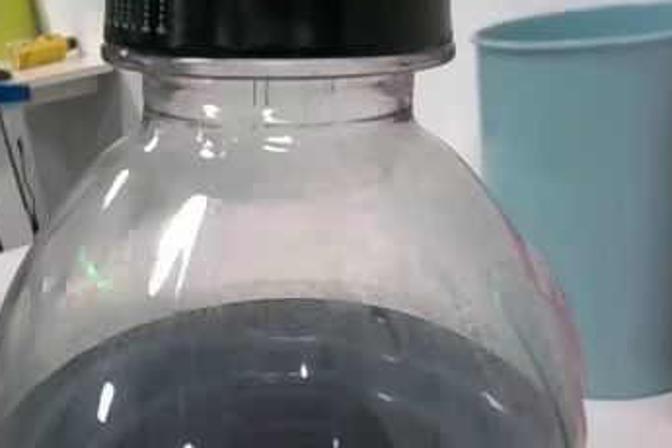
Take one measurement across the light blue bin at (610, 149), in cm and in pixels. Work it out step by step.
Actual size ≈ 26.4 cm
Edge pixels: (613, 6), (613, 396)
Size in pixels = 396 − 6 = 390 px
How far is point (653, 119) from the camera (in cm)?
40.6
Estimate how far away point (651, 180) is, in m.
0.42
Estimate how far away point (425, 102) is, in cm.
79.2
